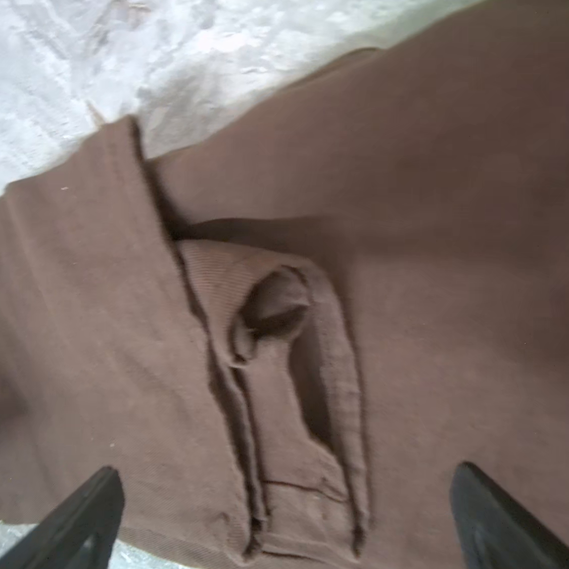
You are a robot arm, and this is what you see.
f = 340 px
how far in front of the tool tip is the smooth cloth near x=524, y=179, along the approach
[centimetres] Approximately 5.6 centimeters
how about the smooth cloth, up or down from the gripper's centerline in the gripper cam? Up
distance left right from fingers to the smooth cloth (centimetres)? Right by 8.3 centimeters
